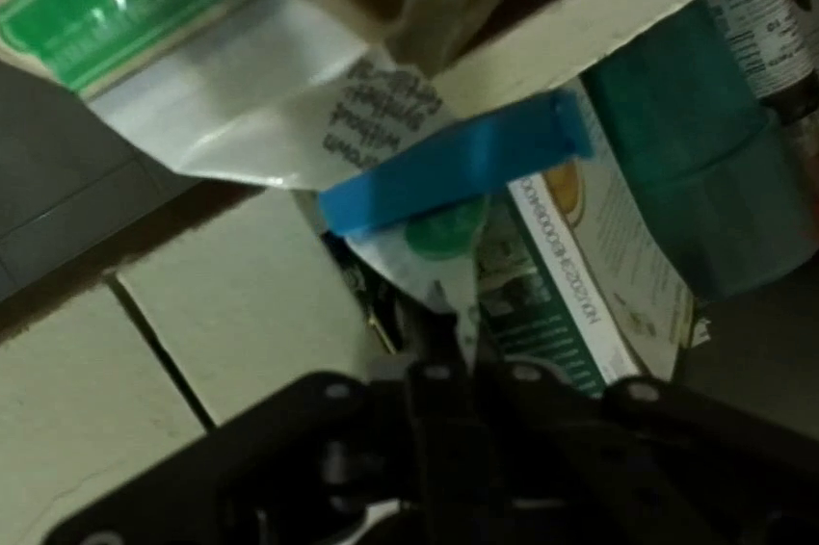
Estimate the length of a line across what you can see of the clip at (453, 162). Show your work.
Physical size ≈ 1.4 cm
Edge pixels: (441, 128), (466, 200)
Size in the image = sqrt((466 - 441)^2 + (200 - 128)^2) = 76 px
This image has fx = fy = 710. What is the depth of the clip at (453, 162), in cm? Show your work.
Depth = focal length * physical size / size in the image = 710 * 1.4 / 76 = 13.1 cm
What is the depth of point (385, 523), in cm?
9.2
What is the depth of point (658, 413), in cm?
11.3
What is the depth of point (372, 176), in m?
0.14
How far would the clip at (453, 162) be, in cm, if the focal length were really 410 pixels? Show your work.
Depth = focal length * physical size / size in the image = 410 * 1.4 / 76 = 7.6 cm
